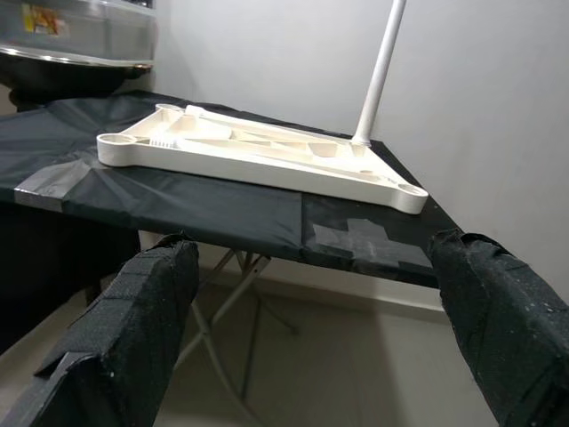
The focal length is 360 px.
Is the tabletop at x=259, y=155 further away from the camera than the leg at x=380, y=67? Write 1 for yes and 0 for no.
0

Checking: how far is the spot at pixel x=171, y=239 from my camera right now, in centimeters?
~10.2 centimeters.

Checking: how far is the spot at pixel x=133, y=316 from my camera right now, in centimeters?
~6.7 centimeters.

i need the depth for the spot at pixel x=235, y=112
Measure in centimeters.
~121.4 centimeters.

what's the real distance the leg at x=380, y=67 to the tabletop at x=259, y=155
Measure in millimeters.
~452 millimeters.

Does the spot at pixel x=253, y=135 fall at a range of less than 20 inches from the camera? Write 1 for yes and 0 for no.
0

